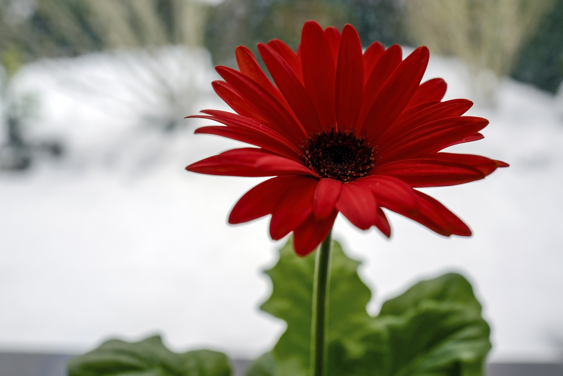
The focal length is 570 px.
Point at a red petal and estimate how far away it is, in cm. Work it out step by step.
Position in the image: (249, 164)
Edge pixels: (188, 165), (315, 174)
Size in the image = √((315 - 188)² + (174 - 165)²) = 127 px
True size ≈ 3.4 cm
Distance from the camera = focal length · true size / size in the image = 570 · 3.4 / 127 = 15.3 cm
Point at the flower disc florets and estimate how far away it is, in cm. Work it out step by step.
Position in the image: (339, 155)
Edge pixels: (305, 149), (373, 162)
Size in the image = √((373 - 305)² + (162 - 149)²) = 69 px
True size ≈ 2.3 cm
Distance from the camera = focal length · true size / size in the image = 570 · 2.3 / 69 = 19.0 cm
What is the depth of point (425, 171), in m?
0.162
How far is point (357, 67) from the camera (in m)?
0.180
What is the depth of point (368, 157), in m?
0.191
